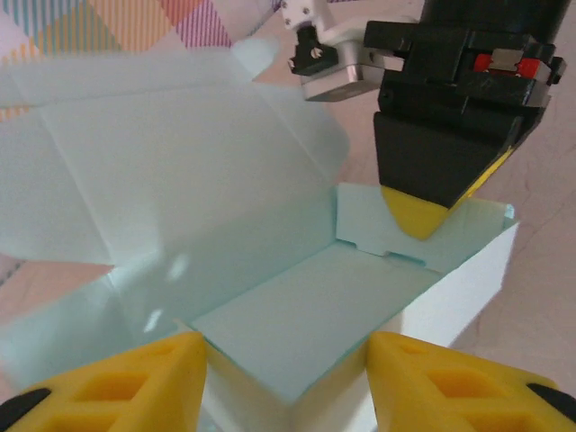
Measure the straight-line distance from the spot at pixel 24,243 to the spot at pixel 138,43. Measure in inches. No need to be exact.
Close to 17 inches.
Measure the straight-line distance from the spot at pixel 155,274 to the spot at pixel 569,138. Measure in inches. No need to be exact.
Close to 12 inches.
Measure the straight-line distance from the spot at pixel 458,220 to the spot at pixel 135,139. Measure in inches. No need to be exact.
Close to 7 inches.
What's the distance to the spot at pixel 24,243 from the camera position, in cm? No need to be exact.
The depth is 14 centimetres.
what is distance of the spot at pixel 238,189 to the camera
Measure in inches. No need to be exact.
Approximately 8 inches.
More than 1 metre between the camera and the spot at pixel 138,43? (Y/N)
N
